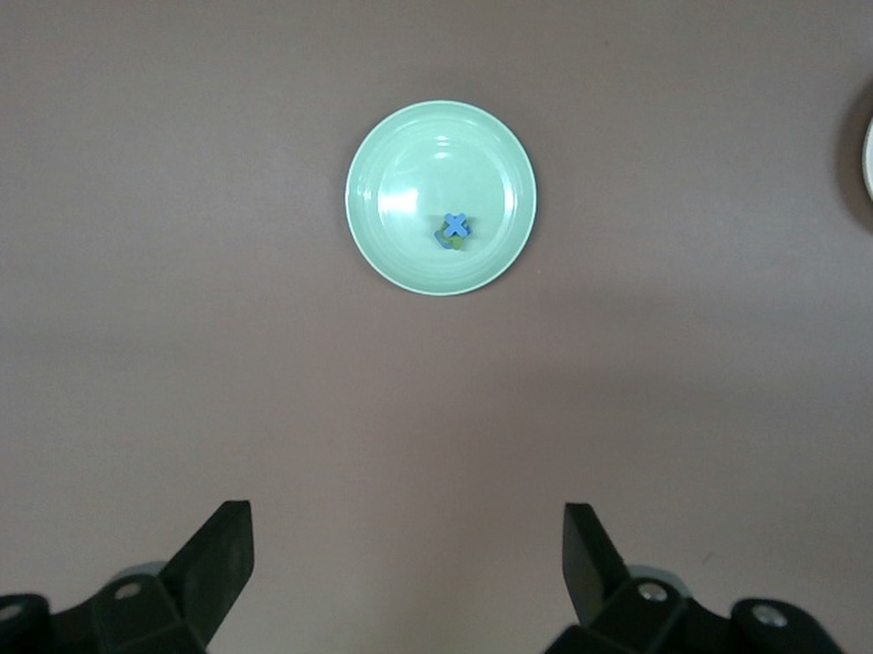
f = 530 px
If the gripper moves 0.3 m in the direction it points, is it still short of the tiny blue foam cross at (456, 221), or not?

yes

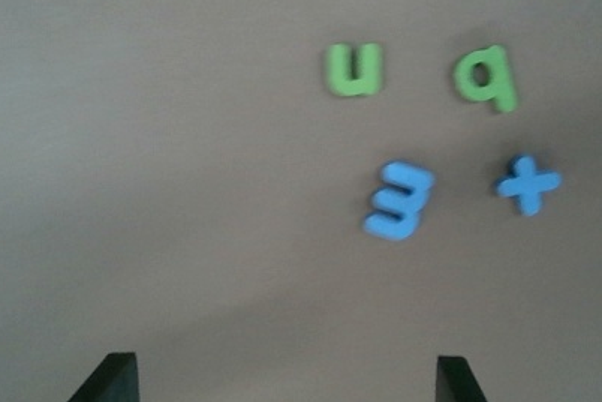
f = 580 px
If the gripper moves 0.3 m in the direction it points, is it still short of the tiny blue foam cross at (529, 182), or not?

no

